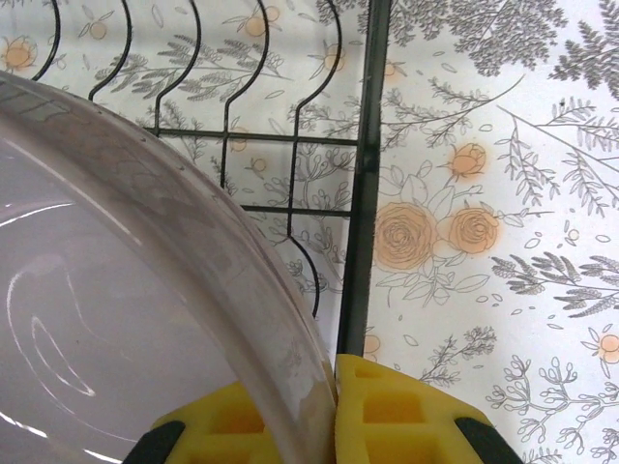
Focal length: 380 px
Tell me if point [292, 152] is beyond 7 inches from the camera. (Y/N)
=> Y
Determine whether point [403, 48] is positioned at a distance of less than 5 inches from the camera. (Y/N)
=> N
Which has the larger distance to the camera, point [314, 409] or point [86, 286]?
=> Point [86, 286]
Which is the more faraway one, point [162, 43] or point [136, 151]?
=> Point [162, 43]
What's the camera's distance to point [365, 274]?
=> 8.5 inches
